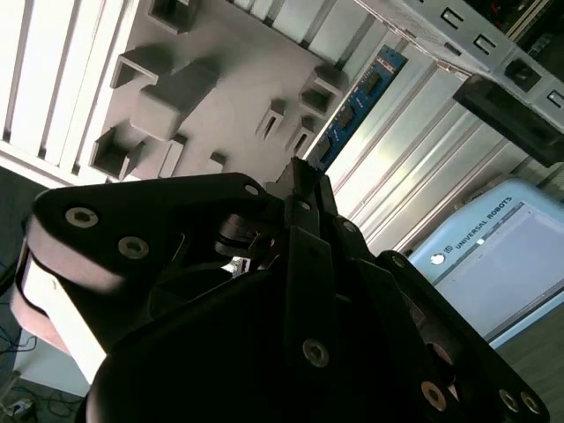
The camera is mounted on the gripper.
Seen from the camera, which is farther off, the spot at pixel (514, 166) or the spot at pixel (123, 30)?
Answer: spot at pixel (514, 166)
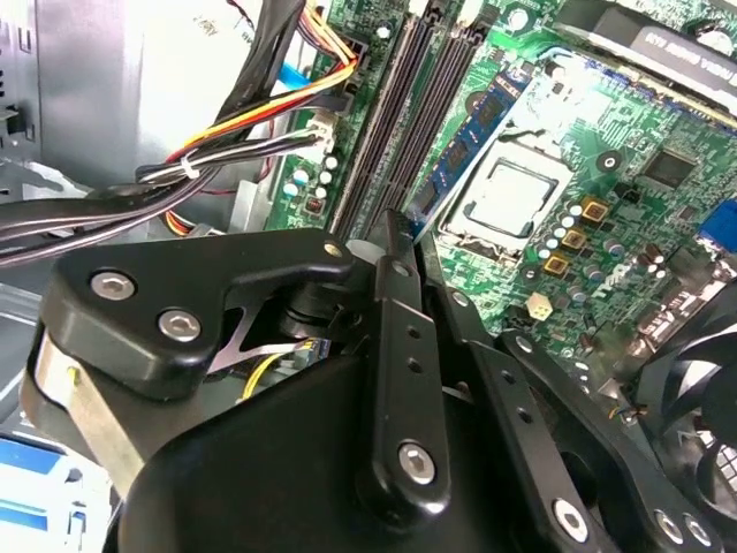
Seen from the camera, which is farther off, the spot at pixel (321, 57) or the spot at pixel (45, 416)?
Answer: spot at pixel (321, 57)
